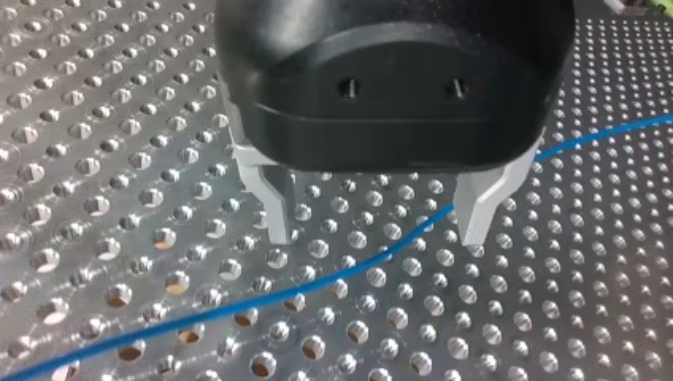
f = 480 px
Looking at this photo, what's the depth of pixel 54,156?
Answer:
Its depth is about 19.7cm.
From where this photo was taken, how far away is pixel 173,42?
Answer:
Its depth is about 25.7cm.
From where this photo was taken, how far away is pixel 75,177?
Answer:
It's roughly 19.3cm from the lens.
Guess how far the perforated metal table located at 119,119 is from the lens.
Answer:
It's 21.6cm away.
